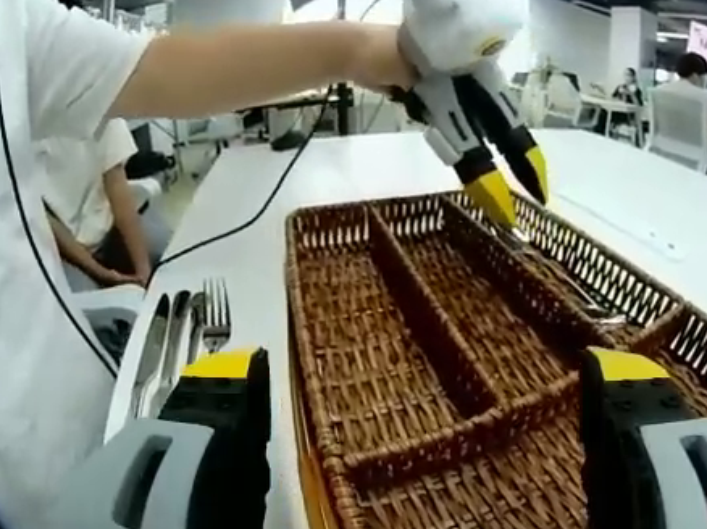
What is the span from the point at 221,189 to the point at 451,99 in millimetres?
455

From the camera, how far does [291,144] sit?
765 millimetres

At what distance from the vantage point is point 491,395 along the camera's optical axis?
15.3 centimetres

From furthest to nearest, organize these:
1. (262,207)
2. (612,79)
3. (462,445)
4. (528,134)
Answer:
(612,79), (262,207), (528,134), (462,445)

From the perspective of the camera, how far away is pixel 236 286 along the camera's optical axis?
320mm

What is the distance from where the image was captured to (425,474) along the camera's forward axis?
154mm

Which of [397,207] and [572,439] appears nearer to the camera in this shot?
[572,439]

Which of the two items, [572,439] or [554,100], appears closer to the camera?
[572,439]

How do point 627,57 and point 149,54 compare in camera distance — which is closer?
point 149,54

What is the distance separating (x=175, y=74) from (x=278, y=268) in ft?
0.69

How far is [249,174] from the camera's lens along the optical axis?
2.036ft

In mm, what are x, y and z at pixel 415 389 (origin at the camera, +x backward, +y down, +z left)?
(-205, 80, -36)

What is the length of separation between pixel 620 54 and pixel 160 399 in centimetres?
605.3

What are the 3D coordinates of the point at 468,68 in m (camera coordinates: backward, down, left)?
(-0.212, -0.144, -0.082)

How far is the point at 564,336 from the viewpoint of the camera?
0.20 metres

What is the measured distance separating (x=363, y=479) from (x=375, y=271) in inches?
8.00

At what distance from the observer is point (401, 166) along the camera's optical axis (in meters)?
0.62

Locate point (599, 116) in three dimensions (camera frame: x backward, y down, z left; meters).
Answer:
(-2.663, -1.503, -2.560)

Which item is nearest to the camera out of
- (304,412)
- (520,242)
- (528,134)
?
(304,412)

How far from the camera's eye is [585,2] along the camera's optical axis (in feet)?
10.34

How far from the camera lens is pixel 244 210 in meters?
0.47

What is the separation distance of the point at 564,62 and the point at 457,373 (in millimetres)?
5502

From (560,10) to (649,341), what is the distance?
18.315ft
